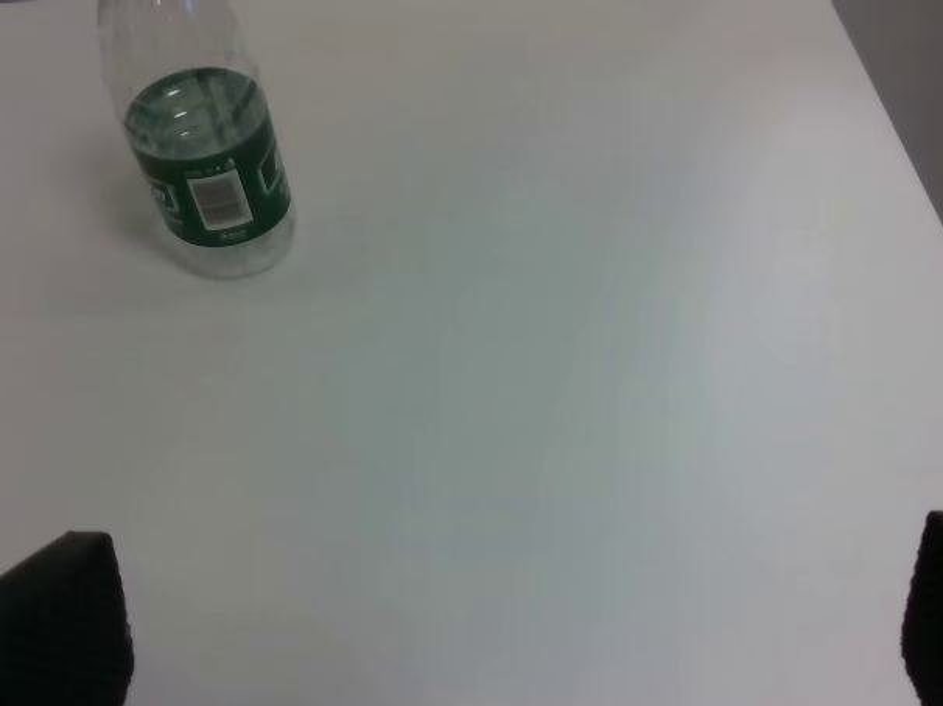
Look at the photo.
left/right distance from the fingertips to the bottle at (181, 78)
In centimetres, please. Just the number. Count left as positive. +12.7
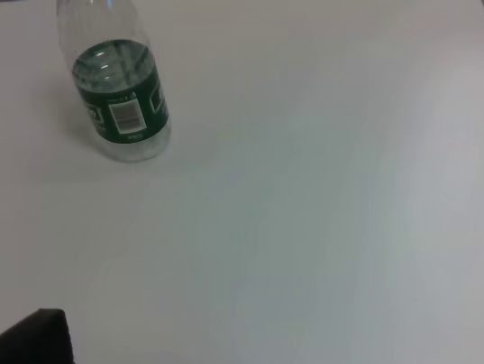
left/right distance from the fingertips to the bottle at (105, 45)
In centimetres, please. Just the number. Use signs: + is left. +12.7
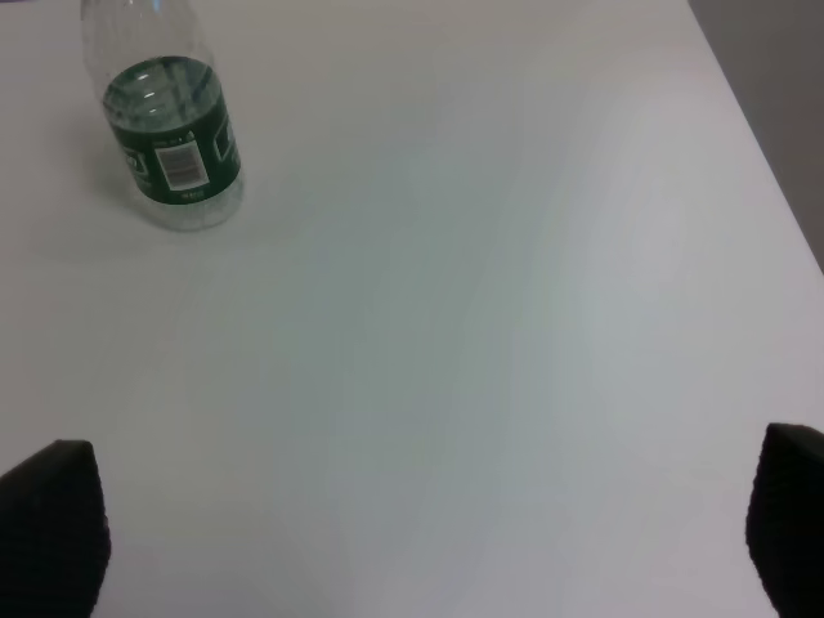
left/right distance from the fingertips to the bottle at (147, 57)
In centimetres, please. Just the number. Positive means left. +12.8
